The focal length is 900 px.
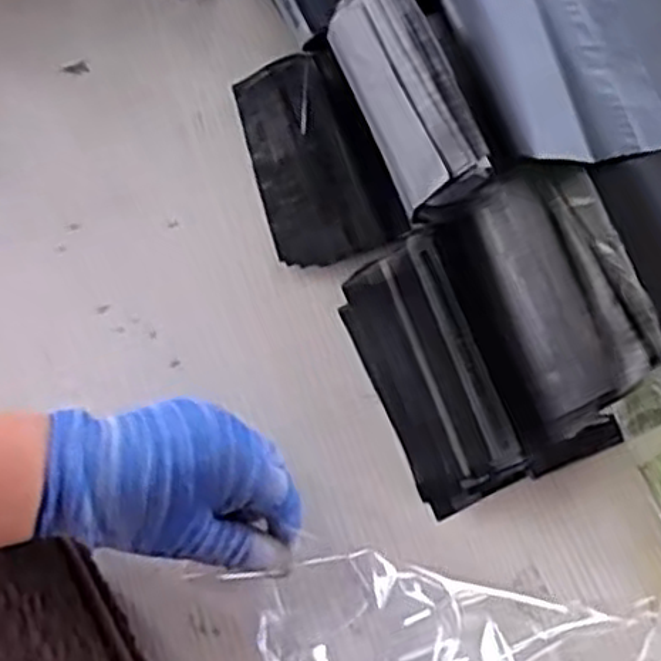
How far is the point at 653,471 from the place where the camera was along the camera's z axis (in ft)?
1.605

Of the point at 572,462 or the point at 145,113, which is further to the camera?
the point at 145,113

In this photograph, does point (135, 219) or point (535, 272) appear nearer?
point (535, 272)

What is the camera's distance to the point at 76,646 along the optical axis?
45.2 centimetres

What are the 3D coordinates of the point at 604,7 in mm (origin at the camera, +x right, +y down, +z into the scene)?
(179, -211, 552)

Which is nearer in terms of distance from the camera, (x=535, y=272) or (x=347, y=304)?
(x=535, y=272)

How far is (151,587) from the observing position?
50.5 cm

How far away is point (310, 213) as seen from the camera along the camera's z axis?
0.544 metres

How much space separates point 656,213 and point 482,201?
11.2cm

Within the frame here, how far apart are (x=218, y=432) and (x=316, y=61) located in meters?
0.245

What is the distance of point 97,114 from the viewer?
582mm

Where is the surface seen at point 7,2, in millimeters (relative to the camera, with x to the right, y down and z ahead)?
(-207, -213, 583)

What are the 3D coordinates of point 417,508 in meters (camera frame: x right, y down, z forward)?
(0.049, 0.096, 0.511)

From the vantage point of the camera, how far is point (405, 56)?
498mm

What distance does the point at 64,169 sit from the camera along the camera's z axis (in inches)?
22.52

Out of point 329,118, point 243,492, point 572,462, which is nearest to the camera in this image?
point 243,492

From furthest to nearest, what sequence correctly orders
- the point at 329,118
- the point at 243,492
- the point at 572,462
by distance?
the point at 329,118
the point at 572,462
the point at 243,492

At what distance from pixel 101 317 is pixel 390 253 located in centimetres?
17.2

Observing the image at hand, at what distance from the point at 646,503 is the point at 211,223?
298mm

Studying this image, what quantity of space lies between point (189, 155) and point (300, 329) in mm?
132

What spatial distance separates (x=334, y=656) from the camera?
18.69 inches

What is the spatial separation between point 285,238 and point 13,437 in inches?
7.31

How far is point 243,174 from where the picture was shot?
0.557 meters
